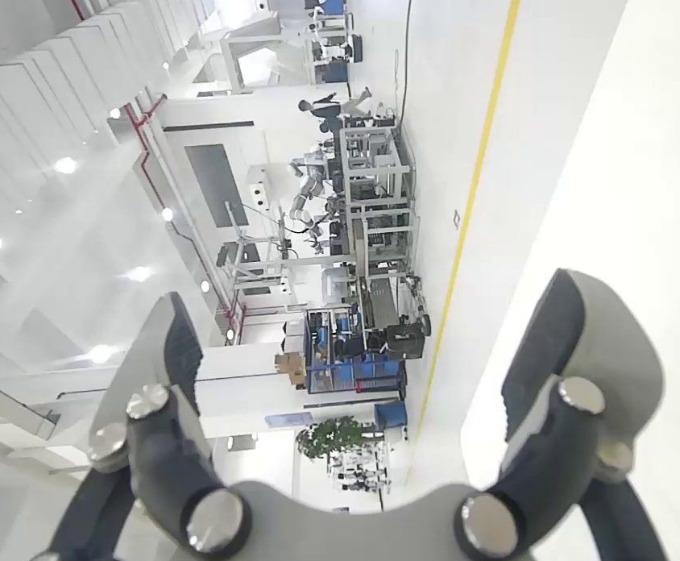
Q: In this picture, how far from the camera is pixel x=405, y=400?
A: Approximately 6.10 metres
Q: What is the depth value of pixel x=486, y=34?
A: Approximately 1.97 metres
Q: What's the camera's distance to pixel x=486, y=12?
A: Approximately 1.94 metres
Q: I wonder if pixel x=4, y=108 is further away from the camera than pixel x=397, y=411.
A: No
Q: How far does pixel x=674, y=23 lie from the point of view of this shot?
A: Approximately 0.23 metres
